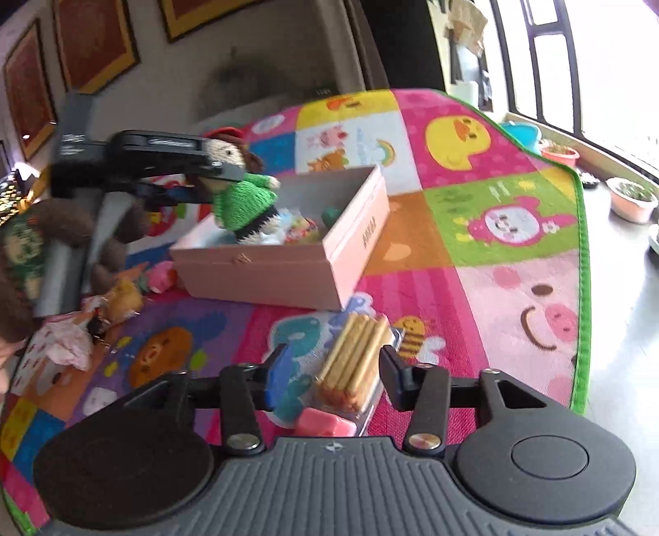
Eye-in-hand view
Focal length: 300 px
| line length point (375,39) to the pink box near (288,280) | 94.2 cm |
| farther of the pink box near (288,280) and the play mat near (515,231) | the play mat |
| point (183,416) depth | 6.4 cm |
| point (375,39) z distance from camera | 76.4 cm |
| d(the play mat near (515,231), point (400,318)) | 17.8 cm |
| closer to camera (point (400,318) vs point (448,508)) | point (448,508) |
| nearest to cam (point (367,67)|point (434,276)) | point (434,276) |
